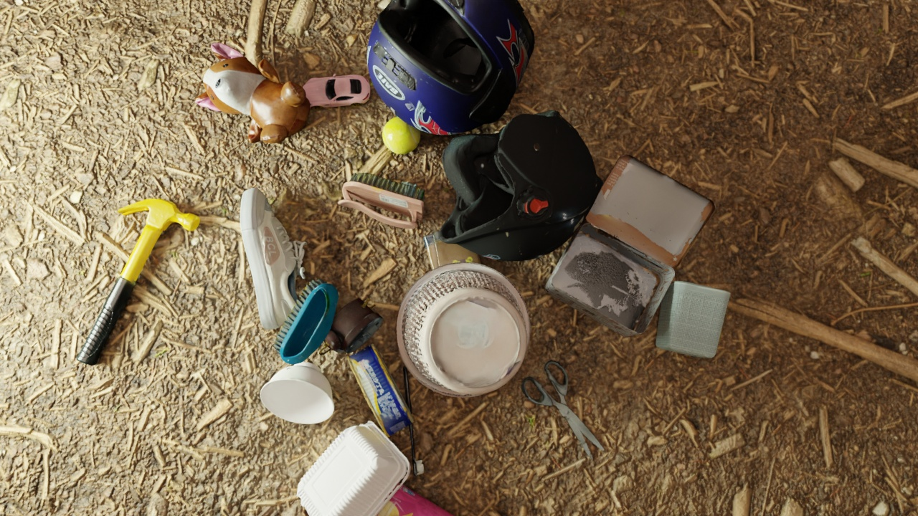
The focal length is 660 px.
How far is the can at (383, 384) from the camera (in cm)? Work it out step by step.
Edge pixels: (358, 350), (401, 430)
Real span parallel to the image plane ≈ 14.7 cm
Apparent span = √((401 - 358)² + (430 - 350)²) = 91 px
Distance from the camera = focal length · real span / apparent span = 660 · 14.7 / 91 = 106.6 cm
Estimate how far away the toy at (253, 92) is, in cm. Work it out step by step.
Edge pixels: (211, 45), (308, 114)
Real span parallel to the image plane ≈ 20.5 cm
Apparent span = √((308 - 211)² + (114 - 45)²) = 119 px
Distance from the camera = focal length · real span / apparent span = 660 · 20.5 / 119 = 113.7 cm
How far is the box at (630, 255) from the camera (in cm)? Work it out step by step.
Edge pixels: (670, 177), (590, 317)
Real span parallel to the image plane ≈ 26.8 cm
Apparent span = √((670 - 590)² + (317 - 177)²) = 161 px
Distance from the camera = focal length · real span / apparent span = 660 · 26.8 / 161 = 109.9 cm
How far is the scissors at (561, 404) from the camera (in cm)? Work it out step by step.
Edge pixels: (544, 368), (603, 449)
Real span parallel to the image plane ≈ 16.8 cm
Apparent span = √((603 - 544)² + (449 - 368)²) = 100 px
Distance from the camera = focal length · real span / apparent span = 660 · 16.8 / 100 = 110.9 cm
